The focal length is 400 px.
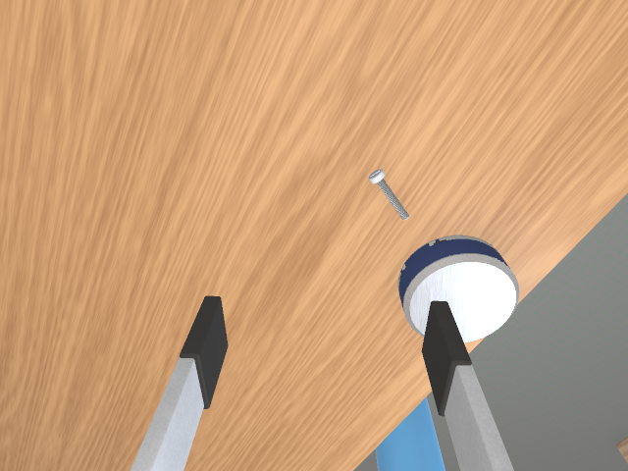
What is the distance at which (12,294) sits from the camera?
34.7 cm

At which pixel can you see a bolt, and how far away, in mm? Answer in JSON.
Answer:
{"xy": [388, 191], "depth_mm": 281}

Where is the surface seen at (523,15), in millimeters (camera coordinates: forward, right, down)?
(232, 123, -129)

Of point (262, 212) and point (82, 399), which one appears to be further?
point (82, 399)

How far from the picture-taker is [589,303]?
1290 mm

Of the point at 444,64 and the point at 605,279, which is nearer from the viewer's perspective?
the point at 444,64

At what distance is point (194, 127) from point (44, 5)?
108mm

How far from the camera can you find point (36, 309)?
0.35 meters

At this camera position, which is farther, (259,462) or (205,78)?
(259,462)

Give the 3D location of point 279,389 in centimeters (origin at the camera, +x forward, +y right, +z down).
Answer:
(39.6, -3.5, 15.4)

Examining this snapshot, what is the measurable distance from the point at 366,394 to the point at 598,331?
1.33 metres

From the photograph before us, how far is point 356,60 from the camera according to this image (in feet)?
0.81

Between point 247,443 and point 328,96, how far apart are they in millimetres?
379

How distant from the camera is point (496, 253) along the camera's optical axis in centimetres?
28.9

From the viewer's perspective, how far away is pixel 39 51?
25.0 cm

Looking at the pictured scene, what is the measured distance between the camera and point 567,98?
254 mm

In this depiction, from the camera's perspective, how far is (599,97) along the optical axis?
0.831ft

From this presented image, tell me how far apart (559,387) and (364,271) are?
1.55 metres

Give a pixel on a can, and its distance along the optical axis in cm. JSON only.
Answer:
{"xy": [460, 284], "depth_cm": 28.5}
